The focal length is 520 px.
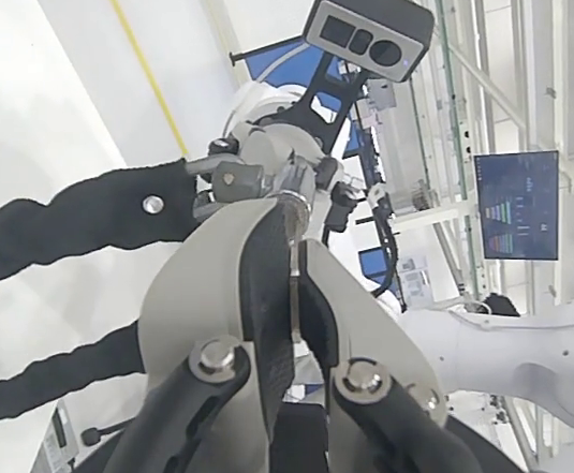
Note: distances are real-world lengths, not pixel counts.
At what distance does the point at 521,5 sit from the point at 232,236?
5.204 metres

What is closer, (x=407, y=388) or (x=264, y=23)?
(x=407, y=388)

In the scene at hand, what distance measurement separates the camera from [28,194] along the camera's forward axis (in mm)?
461

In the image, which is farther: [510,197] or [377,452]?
[510,197]

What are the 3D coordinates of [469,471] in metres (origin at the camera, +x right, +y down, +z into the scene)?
(0.026, 0.034, 0.073)

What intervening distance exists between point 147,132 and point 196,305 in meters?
2.756

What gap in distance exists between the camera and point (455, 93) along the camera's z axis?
202.24 inches

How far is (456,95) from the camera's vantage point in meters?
5.140

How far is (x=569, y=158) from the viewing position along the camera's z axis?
4.889 m

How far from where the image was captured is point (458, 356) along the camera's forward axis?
53.9cm

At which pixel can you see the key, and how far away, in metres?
[294,277], 0.130 metres

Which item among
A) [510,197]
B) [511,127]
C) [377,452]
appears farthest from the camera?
[511,127]

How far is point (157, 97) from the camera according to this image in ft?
9.589

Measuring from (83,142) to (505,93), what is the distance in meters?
5.258

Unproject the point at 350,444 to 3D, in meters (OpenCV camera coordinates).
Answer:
(0.011, 0.036, 0.088)

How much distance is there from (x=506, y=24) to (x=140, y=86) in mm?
3834

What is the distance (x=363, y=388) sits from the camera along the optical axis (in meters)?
0.086

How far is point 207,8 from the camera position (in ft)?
13.700
